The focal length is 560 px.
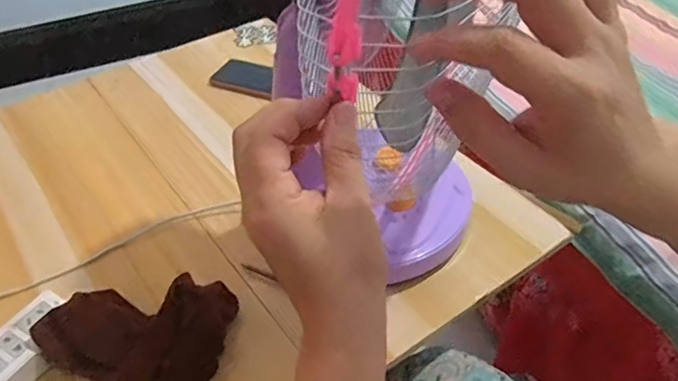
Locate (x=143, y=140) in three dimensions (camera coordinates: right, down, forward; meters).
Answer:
(-0.282, -0.072, 0.796)

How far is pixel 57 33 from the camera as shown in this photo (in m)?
2.114

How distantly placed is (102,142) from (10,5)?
1571mm

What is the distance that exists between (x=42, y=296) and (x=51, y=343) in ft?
0.223

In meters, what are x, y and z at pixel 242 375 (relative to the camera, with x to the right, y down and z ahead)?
(-0.092, 0.176, 0.522)

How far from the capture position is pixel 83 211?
0.688 m

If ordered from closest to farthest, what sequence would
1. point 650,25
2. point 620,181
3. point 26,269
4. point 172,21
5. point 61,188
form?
point 620,181 → point 26,269 → point 61,188 → point 650,25 → point 172,21

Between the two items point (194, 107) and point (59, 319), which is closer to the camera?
point (59, 319)

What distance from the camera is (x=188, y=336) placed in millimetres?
514

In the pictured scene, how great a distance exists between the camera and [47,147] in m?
0.781

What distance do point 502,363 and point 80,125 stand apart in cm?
81.7

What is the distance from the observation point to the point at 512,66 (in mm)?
226

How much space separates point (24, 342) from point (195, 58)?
58.5cm

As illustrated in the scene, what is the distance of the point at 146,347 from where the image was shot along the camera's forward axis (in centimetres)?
49.9

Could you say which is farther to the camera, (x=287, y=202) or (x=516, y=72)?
(x=287, y=202)

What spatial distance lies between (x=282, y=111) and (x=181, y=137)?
0.554 m

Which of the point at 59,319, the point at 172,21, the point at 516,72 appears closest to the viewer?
the point at 516,72

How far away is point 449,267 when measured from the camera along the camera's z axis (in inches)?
24.34

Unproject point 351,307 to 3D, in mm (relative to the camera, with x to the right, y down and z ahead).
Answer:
(6, 58, 274)

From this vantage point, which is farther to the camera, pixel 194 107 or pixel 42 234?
pixel 194 107

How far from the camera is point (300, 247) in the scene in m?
0.269

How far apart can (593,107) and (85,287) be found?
1.815 feet

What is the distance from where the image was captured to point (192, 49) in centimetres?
98.9
